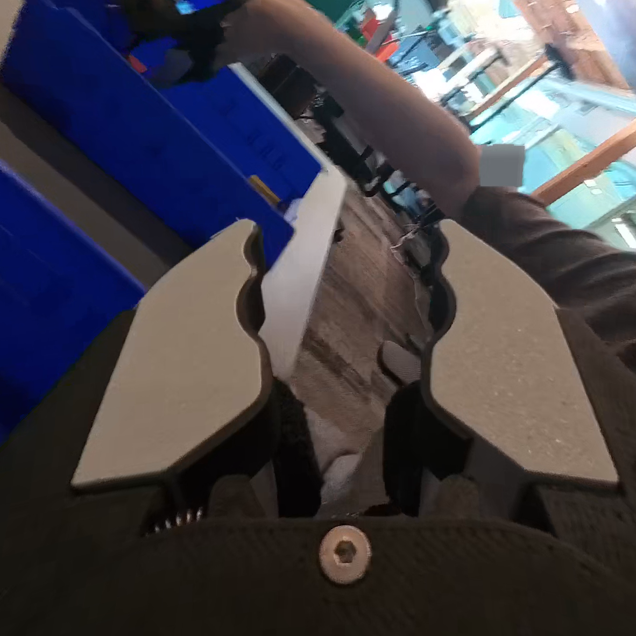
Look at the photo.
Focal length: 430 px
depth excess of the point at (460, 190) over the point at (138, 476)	43.6 centimeters.
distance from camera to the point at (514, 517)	6.8 centimeters.
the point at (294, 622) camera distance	5.0 centimeters.
